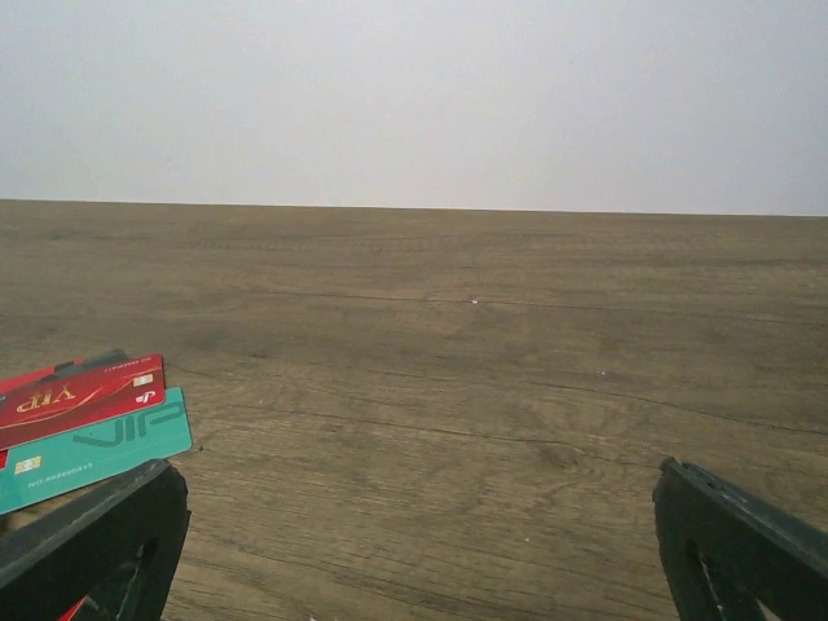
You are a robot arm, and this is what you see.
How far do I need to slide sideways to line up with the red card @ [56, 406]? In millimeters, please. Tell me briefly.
Something like 209 millimetres left.
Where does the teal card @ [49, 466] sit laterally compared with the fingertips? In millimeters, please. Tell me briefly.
Estimate: 185 millimetres left.
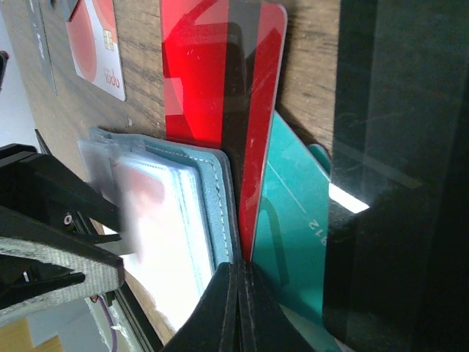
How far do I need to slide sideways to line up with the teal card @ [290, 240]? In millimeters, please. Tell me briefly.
Something like 14 millimetres right.
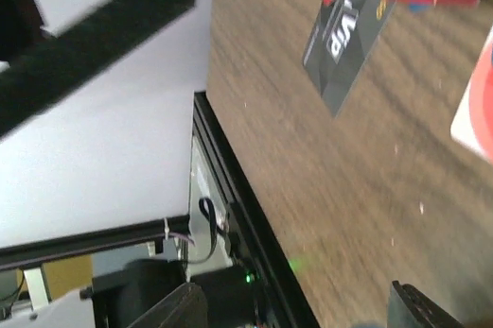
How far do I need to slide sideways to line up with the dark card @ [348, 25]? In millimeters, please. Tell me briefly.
Something like 27 millimetres right.
